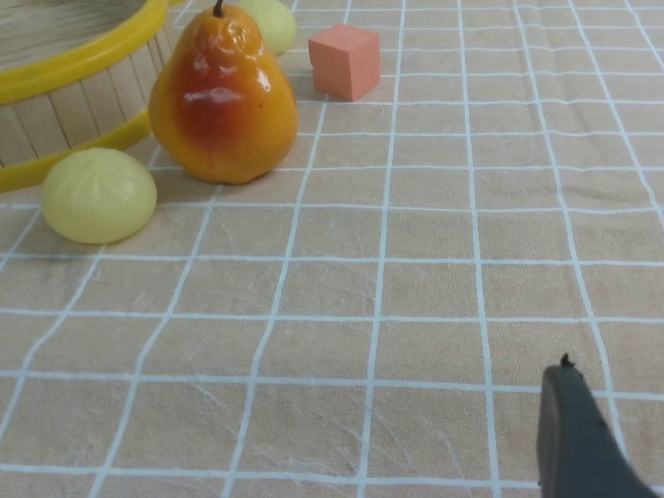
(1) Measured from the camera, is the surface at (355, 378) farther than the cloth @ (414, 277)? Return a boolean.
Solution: false
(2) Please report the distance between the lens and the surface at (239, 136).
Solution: about 0.332 m
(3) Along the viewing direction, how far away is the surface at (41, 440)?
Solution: about 0.252 m
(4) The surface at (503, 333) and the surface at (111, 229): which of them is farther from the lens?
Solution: the surface at (111, 229)
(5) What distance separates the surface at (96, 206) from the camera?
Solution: about 0.321 m
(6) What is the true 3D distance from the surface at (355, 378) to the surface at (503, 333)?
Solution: about 0.068 m
